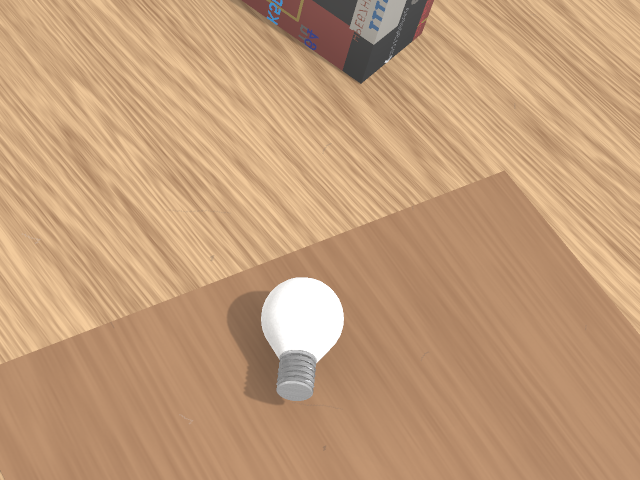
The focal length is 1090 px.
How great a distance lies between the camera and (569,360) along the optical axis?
1.471 ft

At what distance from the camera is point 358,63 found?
513mm

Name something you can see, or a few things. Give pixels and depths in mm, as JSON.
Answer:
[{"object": "bulb", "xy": [301, 331], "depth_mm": 399}]

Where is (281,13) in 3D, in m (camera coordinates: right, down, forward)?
(-0.019, -0.110, 0.526)

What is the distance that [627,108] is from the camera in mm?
550

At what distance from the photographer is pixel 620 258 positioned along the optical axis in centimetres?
48.8

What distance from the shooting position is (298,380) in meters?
0.39

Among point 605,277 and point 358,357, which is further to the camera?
point 605,277

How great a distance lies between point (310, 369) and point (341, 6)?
0.18m

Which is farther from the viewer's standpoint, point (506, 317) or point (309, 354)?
point (506, 317)

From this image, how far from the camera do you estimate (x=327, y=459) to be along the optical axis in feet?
1.31

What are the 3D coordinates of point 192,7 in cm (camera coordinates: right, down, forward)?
(-6.2, -11.3, 52.9)

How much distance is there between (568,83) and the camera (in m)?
0.55

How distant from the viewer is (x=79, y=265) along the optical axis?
1.406ft

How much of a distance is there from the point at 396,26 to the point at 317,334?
178mm

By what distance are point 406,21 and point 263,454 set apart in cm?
22.8

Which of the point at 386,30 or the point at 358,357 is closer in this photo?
the point at 358,357

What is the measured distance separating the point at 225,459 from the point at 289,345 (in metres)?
0.05
